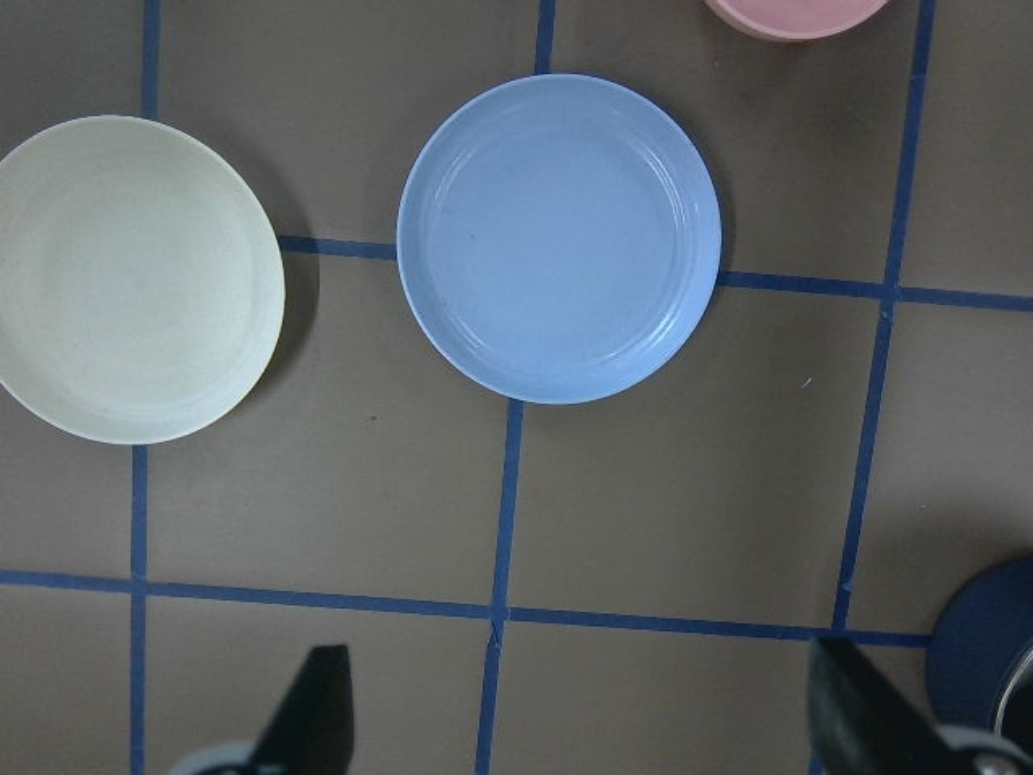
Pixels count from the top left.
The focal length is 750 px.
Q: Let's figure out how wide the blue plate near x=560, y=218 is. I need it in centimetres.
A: About 20.2 centimetres.
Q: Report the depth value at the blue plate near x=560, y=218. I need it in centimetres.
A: About 48.1 centimetres.
